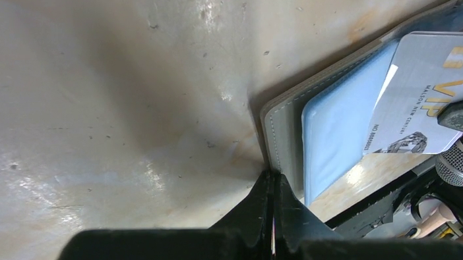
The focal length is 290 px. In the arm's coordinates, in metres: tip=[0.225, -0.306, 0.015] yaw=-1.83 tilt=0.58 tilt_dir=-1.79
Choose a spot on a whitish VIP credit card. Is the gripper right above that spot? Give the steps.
Whitish VIP credit card: at (451, 66)
Spot straight below the gripper: (268, 175)
Gap right in the image ≈ 0.081 m
Gap up in the image ≈ 0.054 m
Image right, in the arm's axes = (cos(yaw), sin(yaw)) = (cos(-1.83), sin(-1.83)) = (-0.256, -0.967)
Image up, in the arm's axes = (-sin(yaw), cos(yaw)) = (0.967, -0.256)
Move = gap right × image right + gap up × image up = 0.081 × (-0.256, -0.967) + 0.054 × (0.967, -0.256) = (0.031, -0.092) m
New position = tip + move = (0.225, -0.306) + (0.031, -0.092) = (0.256, -0.398) m
Length of the move = √(0.031² + (-0.092)²) = 0.097 m
Lined up (within 0.02 m)? 0.097 ≥ 0.02, so no
